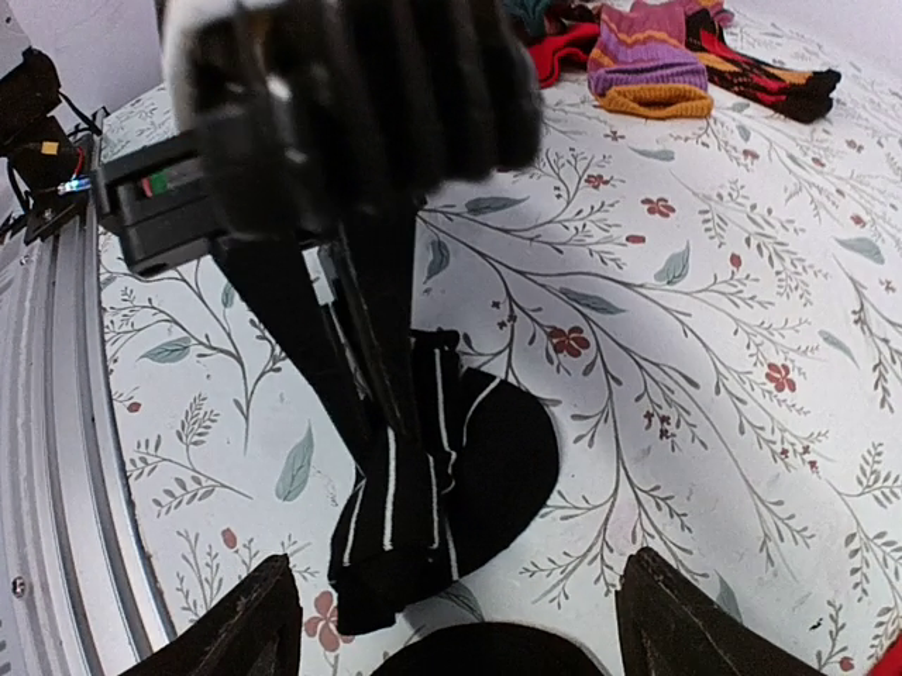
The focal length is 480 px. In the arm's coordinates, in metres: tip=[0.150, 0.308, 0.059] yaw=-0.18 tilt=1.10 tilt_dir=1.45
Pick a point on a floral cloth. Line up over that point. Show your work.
Floral cloth: at (684, 280)
Where the gripper would land: (479, 600)
Offset right in the picture ~ 0.095 m
Offset up in the picture ~ 0.117 m
Picture right, in the arm's axes = (cos(yaw), sin(yaw)) = (cos(-0.18), sin(-0.18)) = (0.984, -0.179)
Picture up, in the arm's axes = (-sin(yaw), cos(yaw)) = (0.179, 0.984)
Move = offset right * picture right + offset up * picture up = 0.095 * (0.984, -0.179) + 0.117 * (0.179, 0.984) = (0.114, 0.098) m
New position = tip + move = (0.150, 0.308) + (0.114, 0.098) = (0.264, 0.406) m
Distance to move = sqrt(0.114**2 + 0.098**2) = 0.150 m
Already lined up (within 0.02 m)? 0.150 >= 0.02, so no
